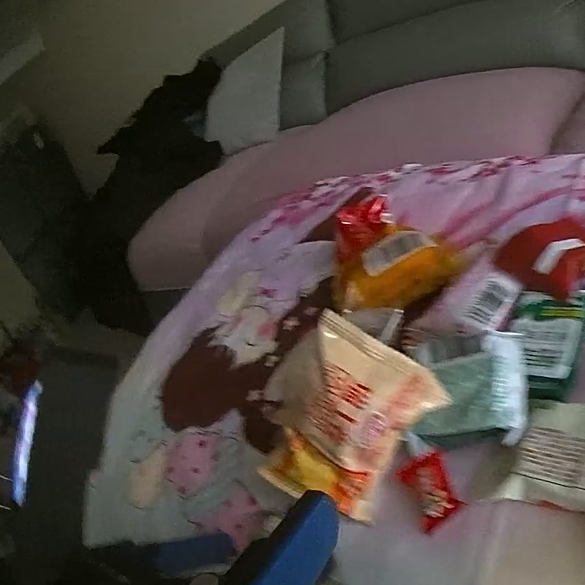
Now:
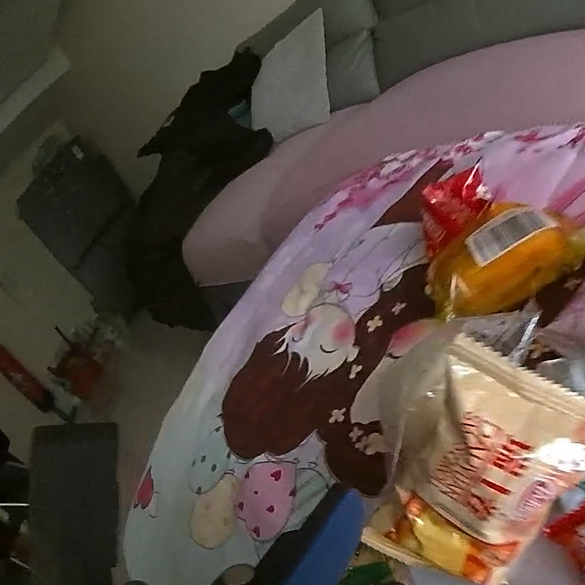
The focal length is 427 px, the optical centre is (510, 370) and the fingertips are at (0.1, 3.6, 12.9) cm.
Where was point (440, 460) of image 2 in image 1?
[311, 398]
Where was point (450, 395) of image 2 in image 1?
[319, 350]
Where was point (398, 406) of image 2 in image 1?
[296, 376]
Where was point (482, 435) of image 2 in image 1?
[337, 378]
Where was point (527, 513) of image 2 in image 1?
[370, 441]
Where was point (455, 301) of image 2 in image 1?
[350, 304]
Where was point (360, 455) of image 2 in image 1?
[270, 425]
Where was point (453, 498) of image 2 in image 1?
[320, 429]
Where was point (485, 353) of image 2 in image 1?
[345, 325]
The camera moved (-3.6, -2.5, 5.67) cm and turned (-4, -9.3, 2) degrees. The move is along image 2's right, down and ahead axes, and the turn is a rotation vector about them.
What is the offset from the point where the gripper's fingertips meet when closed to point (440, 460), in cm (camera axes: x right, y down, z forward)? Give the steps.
Match in image 1: (311, 398)
Lens distortion: large, but it mostly cancels out here
Without the rotation = (311, 398) rotated by (4, 9.3, -2) degrees = (391, 373)
Parallax in y = 373 - 460 = -87 px
Pixels from centre = 373 - 370 = 3 px
Depth = (focal length * move down - pixels from centre * move ahead) / parallax = (427 * (-2.5) - 3 * 5.67) / (-87) = (-1067.5 - 17.01) / (-87) = -1084.51 / (-87) = 12.5 cm
Right of the camera = (x - centre x) * depth / focal length = (440 - 510) * 12.5 / 427 = -2.0 cm
Down from the camera = (y - centre y) * depth / focal length = (460 - 370) * 12.5 / 427 = 2.6 cm
Offset = (right, down, depth) - fingertips = (-2.0, 2.6, 12.5) - (0.1, 3.6, 12.9) = (-2.1, -1.0, -0.4) cm
Would the fingertips close on that exact spot? maybe
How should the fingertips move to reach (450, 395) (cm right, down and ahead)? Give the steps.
Match in image 1: (319, 350)
Lens distortion: large, but it mostly cancels out here
Without the rotation = (319, 350) rotated by (4, 9.3, -2) degrees = (395, 327)
Parallax in y = 327 - 395 = -68 px
Pixels from centre = 327 - 370 = -43 px
Depth = (focal length * move down - pixels from centre * move ahead) / parallax = (427 * (-2.5) - (-43) * 5.67) / (-68) = (-1067.5 - (-243.81)) / (-68) = -823.69 / (-68) = 12.1 cm
Right of the camera = (x - centre x) * depth / focal length = (450 - 510) * 12.1 / 427 = -1.7 cm
Down from the camera = (y - centre y) * depth / focal length = (395 - 370) * 12.1 / 427 = 0.7 cm
Offset = (right, down, depth) - fingertips = (-1.7, 0.7, 12.1) - (0.1, 3.6, 12.9) = (-1.8, -2.9, -0.8) cm
Would the fingertips close on that exact spot? no
